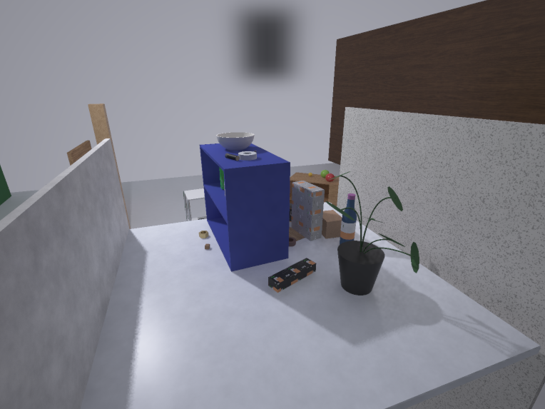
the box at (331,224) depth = 4.2 feet
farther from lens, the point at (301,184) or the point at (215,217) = The point at (215,217)
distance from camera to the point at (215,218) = 4.9 feet
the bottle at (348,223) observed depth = 3.9 feet
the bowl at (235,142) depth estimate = 3.8 feet
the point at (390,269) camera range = 3.5 feet
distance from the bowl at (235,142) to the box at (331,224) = 1.8 feet
